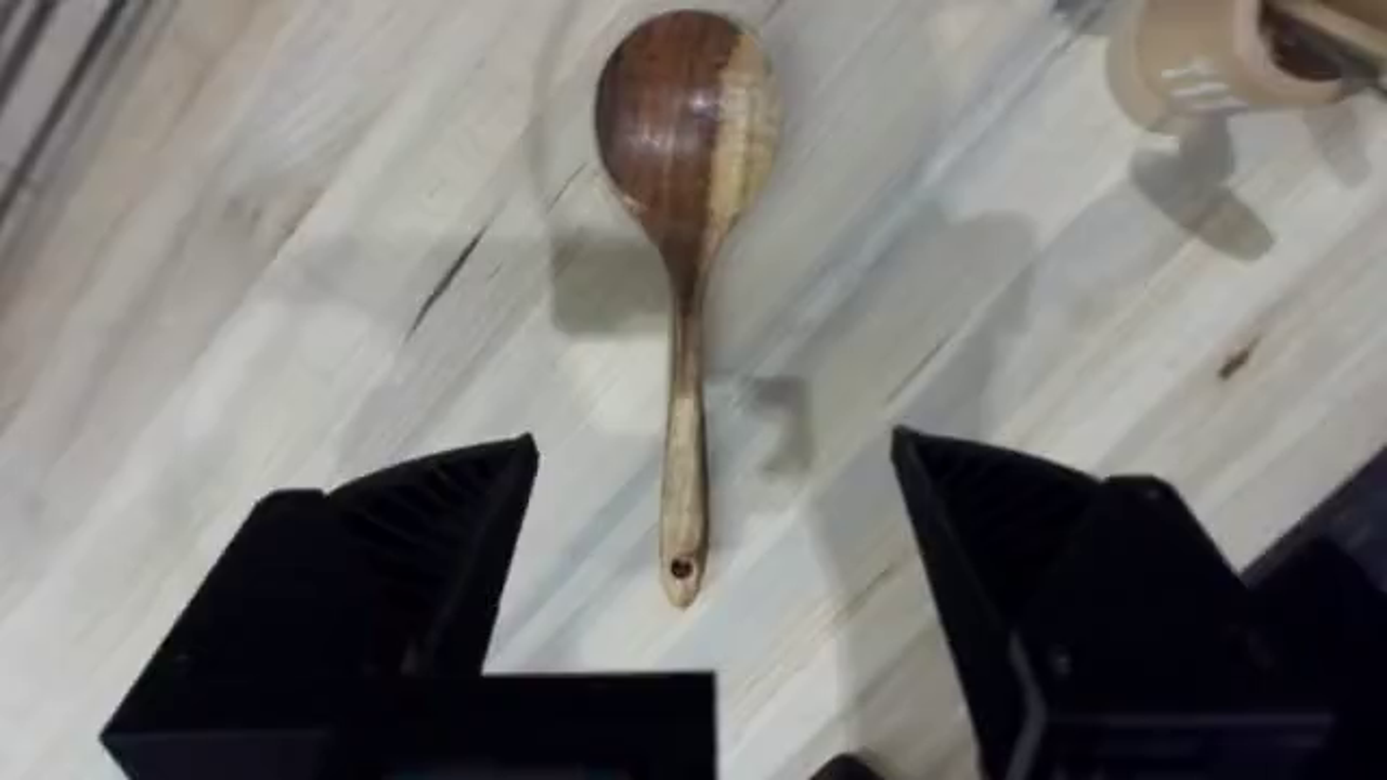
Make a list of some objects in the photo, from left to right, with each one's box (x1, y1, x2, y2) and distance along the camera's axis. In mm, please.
wooden spoon: [596, 11, 778, 607]; 284 mm
beige cup: [1110, 0, 1348, 128]; 284 mm

